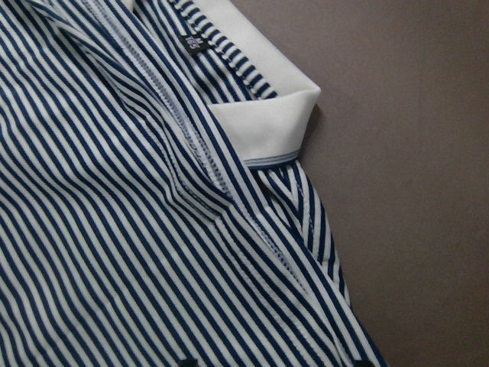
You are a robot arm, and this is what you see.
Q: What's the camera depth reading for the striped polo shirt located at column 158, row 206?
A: 0.200 m.
